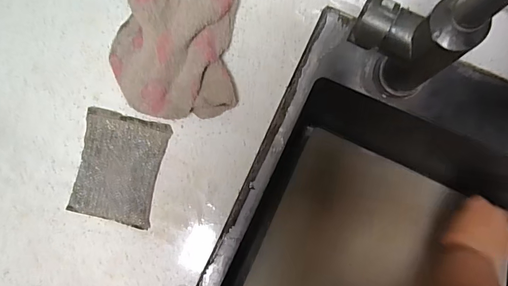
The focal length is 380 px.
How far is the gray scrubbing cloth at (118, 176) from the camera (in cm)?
40.9
